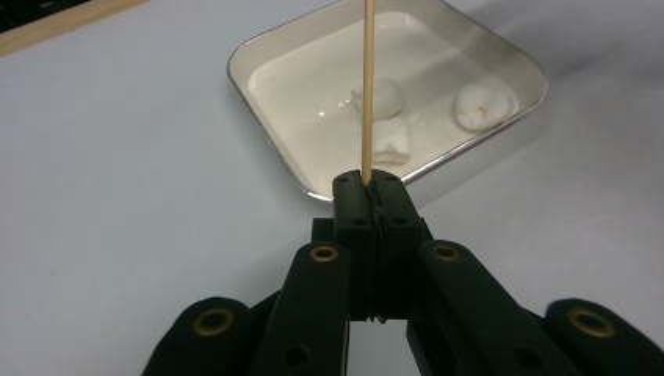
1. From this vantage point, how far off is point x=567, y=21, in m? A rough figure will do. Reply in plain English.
The depth of point x=567, y=21 is 0.23 m.
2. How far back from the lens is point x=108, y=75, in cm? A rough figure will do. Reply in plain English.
From the viewpoint of this photo, point x=108, y=75 is 26 cm away.
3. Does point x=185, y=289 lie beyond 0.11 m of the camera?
Yes
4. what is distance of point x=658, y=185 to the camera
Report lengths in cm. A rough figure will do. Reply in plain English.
The camera sees point x=658, y=185 at a depth of 16 cm.
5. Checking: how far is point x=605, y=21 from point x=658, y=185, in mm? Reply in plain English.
Point x=605, y=21 and point x=658, y=185 are 133 mm apart.
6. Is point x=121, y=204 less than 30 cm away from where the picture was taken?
Yes
